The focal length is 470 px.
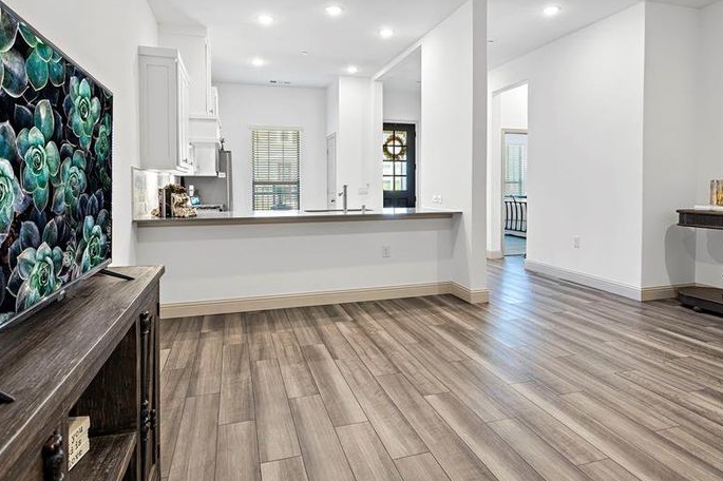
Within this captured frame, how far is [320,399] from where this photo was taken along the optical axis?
258 centimetres

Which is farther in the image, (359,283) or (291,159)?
(291,159)

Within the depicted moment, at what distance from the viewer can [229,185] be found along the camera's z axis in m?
7.19

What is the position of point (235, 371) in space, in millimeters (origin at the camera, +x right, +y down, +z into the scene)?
(-755, 792, 2994)

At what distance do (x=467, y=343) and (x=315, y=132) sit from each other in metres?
5.94

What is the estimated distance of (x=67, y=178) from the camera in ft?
4.45

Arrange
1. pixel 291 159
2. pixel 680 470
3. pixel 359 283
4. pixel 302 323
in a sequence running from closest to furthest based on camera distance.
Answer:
pixel 680 470, pixel 302 323, pixel 359 283, pixel 291 159

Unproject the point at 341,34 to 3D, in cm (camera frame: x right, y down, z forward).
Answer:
(-22, -234, 525)

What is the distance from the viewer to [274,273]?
448 cm

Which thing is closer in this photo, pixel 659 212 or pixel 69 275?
pixel 69 275

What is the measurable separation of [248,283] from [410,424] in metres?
2.52

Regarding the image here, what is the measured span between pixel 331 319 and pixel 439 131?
2.31 m

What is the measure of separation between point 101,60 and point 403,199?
6.29 m

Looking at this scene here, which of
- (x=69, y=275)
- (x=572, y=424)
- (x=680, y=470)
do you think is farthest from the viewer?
(x=572, y=424)

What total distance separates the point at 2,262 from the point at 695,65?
558 cm

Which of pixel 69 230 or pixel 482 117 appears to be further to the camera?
pixel 482 117

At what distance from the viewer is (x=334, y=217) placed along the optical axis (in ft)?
14.6

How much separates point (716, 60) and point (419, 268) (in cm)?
355

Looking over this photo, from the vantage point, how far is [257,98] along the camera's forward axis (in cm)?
816

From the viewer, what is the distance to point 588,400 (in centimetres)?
245

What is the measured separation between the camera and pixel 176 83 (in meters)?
3.91

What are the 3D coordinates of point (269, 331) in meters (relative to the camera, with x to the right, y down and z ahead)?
(-0.71, 0.70, 3.80)

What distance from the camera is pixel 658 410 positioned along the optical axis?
90.9 inches
